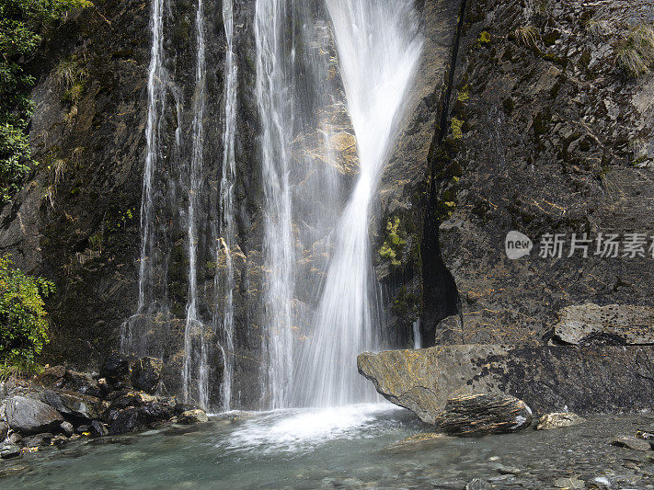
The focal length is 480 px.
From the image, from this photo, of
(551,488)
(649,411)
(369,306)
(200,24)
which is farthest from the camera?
(200,24)

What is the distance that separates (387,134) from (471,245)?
144 inches

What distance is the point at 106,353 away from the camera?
918 cm

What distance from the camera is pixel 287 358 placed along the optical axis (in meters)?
8.74

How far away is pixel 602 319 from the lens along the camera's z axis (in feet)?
19.3

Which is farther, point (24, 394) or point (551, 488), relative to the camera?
point (24, 394)

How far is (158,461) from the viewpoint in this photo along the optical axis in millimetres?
5528

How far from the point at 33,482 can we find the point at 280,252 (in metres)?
5.23

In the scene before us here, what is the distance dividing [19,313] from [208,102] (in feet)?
17.7

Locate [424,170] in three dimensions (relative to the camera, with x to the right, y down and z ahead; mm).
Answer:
(1713, -1307, 8453)

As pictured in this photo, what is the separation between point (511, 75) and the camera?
713 cm

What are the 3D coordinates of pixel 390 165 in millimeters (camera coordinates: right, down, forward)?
(1174, -1476, 8906)

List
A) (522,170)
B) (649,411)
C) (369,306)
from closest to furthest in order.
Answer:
(649,411)
(522,170)
(369,306)

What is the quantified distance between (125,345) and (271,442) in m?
4.47

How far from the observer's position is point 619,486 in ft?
10.2

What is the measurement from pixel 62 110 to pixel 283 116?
5.14m

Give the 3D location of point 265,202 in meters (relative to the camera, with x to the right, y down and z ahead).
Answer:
(-1.19, -0.82, 9.42)

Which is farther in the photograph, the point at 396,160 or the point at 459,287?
the point at 396,160

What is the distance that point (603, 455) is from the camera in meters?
3.80

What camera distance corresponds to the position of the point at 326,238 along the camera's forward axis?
9.25 meters

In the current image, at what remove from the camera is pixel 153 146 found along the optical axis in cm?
992

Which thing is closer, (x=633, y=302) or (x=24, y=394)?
(x=633, y=302)

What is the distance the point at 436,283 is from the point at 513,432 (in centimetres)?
307
